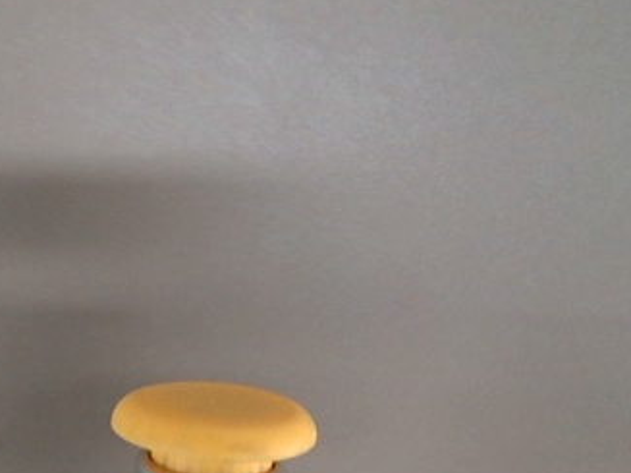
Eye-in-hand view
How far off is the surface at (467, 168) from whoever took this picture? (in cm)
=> 31
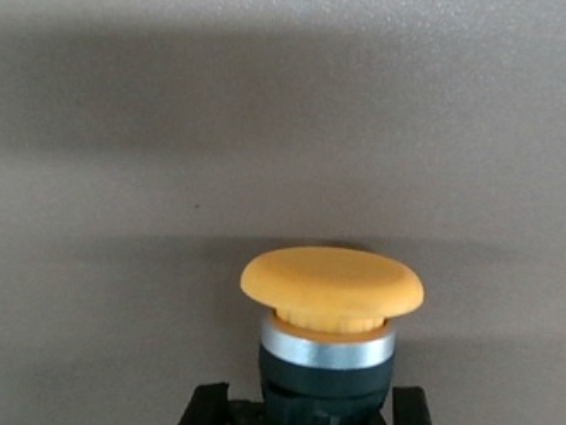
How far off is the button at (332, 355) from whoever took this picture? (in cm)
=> 13
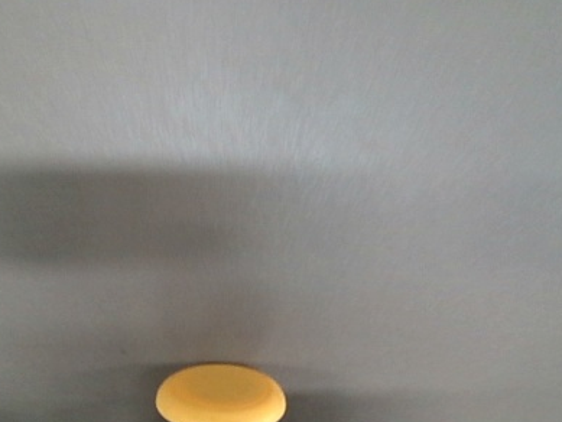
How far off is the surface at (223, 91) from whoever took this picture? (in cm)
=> 17
